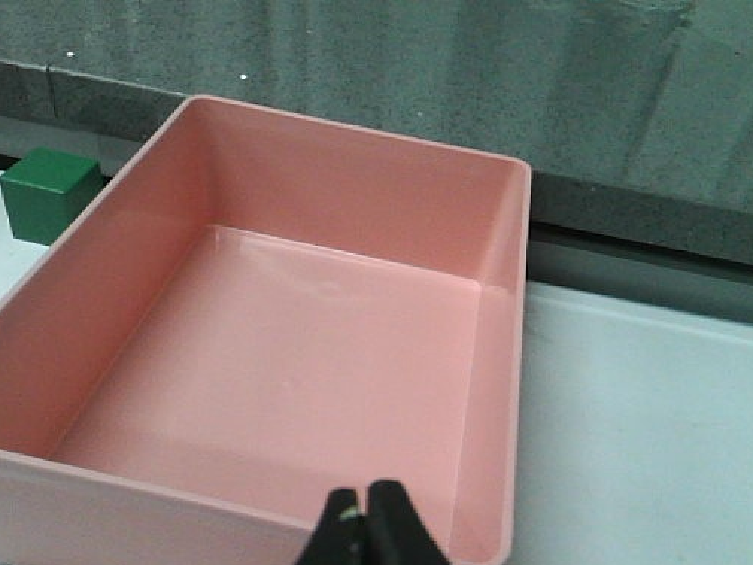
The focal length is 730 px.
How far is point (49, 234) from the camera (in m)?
0.52
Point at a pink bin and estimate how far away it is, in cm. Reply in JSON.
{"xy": [273, 321], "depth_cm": 49.5}
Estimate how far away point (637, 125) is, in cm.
58.1
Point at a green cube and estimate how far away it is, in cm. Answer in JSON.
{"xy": [48, 187], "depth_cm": 50.0}
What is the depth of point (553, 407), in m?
0.47
